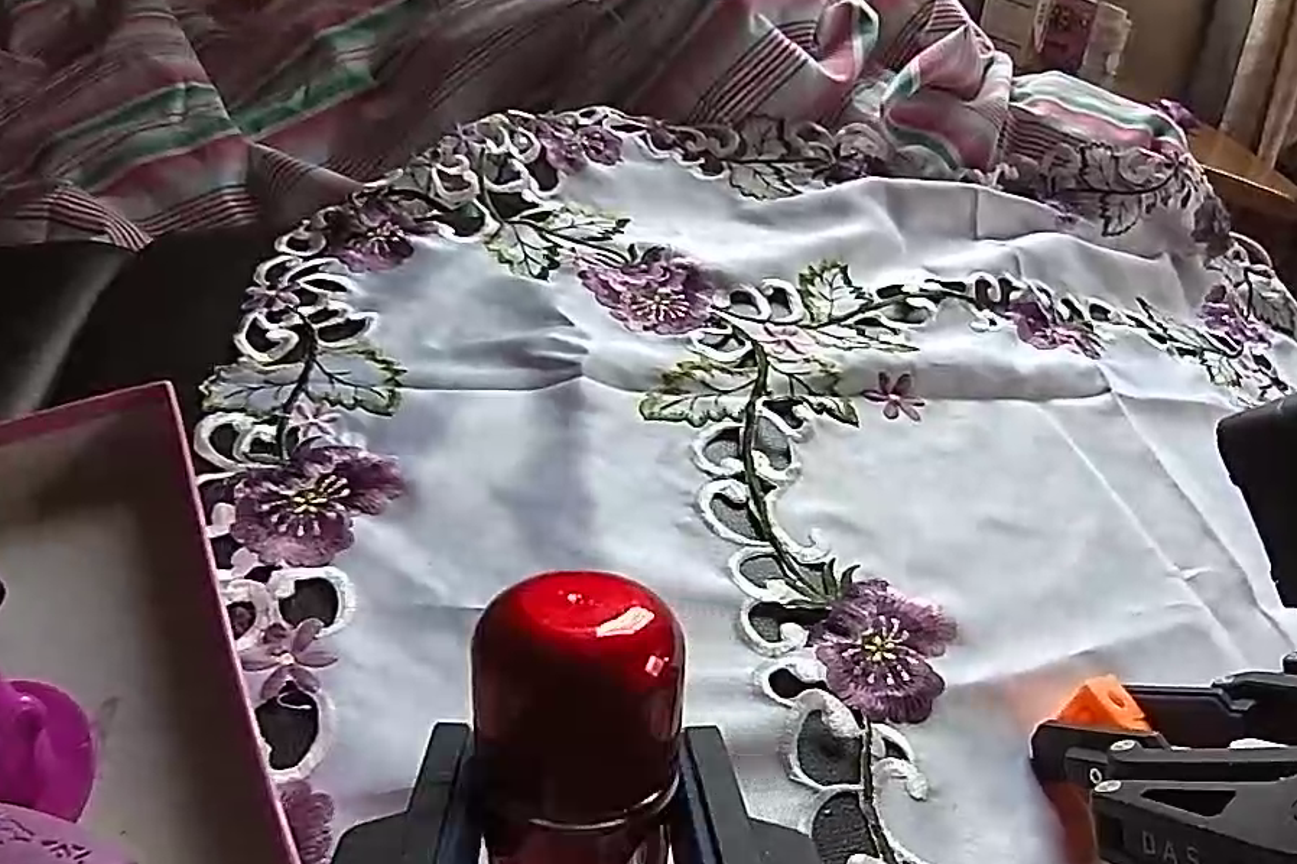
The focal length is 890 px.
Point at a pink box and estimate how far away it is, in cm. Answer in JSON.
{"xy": [122, 591], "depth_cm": 23.8}
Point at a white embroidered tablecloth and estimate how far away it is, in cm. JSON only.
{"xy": [984, 432], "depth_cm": 35.7}
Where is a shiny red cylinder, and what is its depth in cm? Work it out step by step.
Location: (575, 795)
Endpoints: (483, 796), (672, 796)
Apparent size = 672 - 483 = 189 px
Physical size ≈ 2.3 cm
Distance from the camera = focal length × physical size / apparent size = 890 × 2.3 / 189 = 10.8 cm
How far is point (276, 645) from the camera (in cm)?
23.6
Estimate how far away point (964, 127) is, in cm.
51.8
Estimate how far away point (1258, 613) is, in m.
0.287
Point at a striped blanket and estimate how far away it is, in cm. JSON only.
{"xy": [435, 28], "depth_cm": 59.1}
